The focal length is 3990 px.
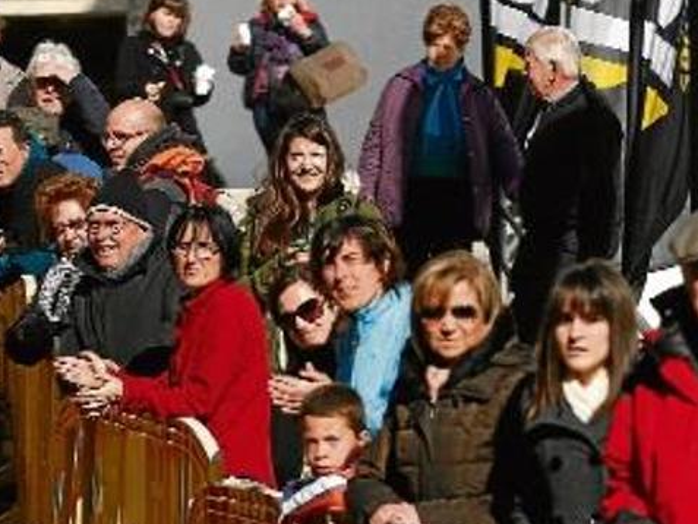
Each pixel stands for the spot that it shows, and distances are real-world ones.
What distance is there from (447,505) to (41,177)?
6.80 metres

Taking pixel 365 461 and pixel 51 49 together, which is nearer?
pixel 365 461

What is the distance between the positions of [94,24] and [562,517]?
65.9 feet

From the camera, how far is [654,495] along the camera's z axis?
349 inches

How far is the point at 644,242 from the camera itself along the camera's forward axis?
52.0 ft

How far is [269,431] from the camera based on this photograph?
1277 cm

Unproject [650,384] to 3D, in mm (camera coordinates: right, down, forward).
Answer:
(676, 274, 8967)

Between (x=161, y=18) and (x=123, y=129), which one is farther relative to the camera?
(x=161, y=18)

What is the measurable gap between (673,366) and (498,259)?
29.2 ft

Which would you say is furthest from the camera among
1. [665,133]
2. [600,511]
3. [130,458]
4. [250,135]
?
[250,135]

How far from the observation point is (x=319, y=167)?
14.7 meters

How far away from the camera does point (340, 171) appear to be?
14801mm

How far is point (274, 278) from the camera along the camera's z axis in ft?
44.0

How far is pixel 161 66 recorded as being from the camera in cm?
2118

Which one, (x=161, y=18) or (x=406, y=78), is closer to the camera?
(x=406, y=78)

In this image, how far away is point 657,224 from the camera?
15.8 meters

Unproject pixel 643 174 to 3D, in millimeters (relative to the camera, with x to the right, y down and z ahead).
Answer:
(1176, -348, 15982)

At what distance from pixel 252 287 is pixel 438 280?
171 inches

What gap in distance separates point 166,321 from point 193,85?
24.5 feet

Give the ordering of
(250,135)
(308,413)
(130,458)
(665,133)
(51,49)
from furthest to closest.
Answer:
(250,135) > (51,49) > (665,133) > (130,458) > (308,413)

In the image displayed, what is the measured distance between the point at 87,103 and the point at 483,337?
9.02 meters

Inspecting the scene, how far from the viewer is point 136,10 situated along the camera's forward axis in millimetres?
28172

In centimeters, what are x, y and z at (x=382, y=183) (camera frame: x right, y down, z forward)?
(14, -34, 1710)
